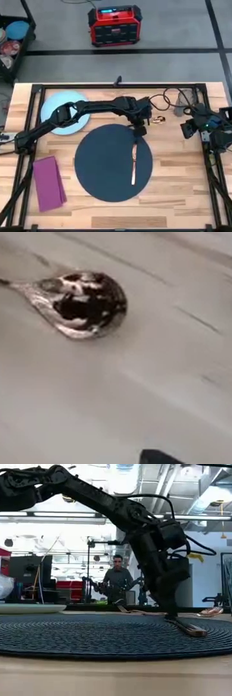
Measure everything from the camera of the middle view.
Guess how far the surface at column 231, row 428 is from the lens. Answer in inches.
10.8 in
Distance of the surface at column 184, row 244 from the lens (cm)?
31.2 cm
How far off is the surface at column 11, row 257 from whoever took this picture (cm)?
31.7 cm
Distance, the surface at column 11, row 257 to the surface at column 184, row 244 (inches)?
4.3 in
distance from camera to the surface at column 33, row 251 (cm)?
31.7 cm
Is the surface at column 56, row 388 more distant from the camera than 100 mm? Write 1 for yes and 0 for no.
1
